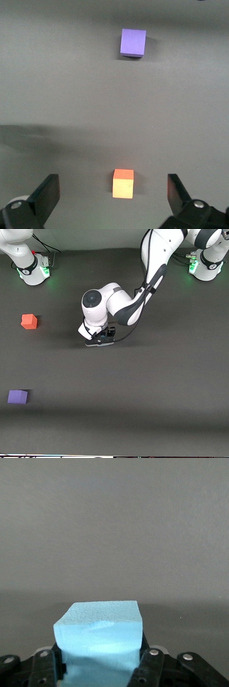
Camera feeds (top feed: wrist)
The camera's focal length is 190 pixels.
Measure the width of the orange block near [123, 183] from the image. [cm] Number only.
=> 6.0
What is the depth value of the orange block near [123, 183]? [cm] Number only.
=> 54.2
